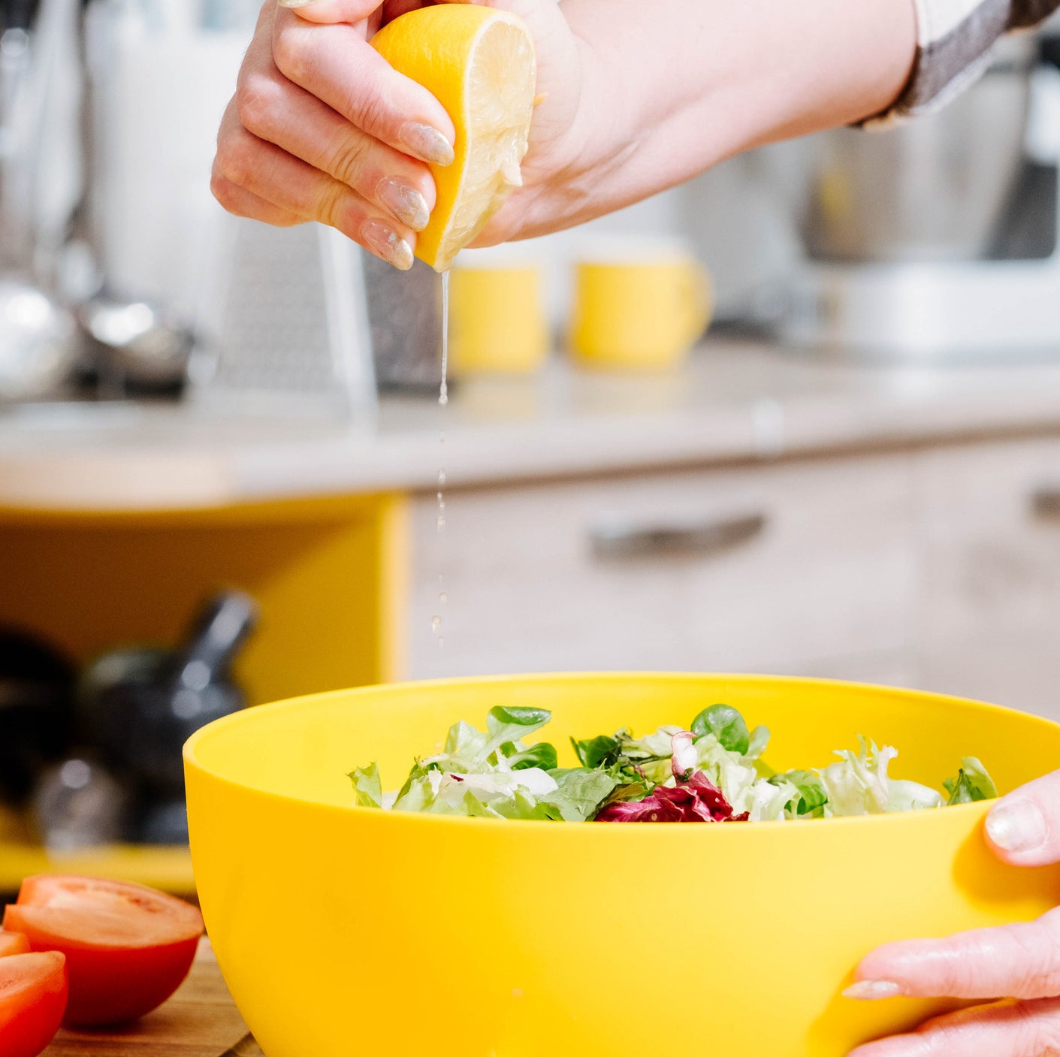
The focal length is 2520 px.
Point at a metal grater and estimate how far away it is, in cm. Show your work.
Location: (291, 317)
Edges: (267, 226), (309, 400)
Size in the image = √((309 - 267)² + (400 - 226)²) = 179 px
True size ≈ 11.9 cm
Depth = focal length · true size / size in the image = 2520 · 11.9 / 179 = 167.5 cm
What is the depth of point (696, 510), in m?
1.701
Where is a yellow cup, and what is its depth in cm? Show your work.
Location: (639, 309)
Edges: (569, 335), (711, 282)
Size in the image = √((711 - 569)² + (335 - 282)²) = 152 px
True size ≈ 12.0 cm
Depth = focal length · true size / size in the image = 2520 · 12.0 / 152 = 198.9 cm
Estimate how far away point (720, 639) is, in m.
1.734
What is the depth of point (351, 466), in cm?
150.9
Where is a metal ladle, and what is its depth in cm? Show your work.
Location: (136, 345)
Edges: (79, 307), (187, 375)
Size in the image = √((187 - 79)² + (375 - 307)²) = 128 px
True size ≈ 8.6 cm
Depth = focal length · true size / size in the image = 2520 · 8.6 / 128 = 169.3 cm
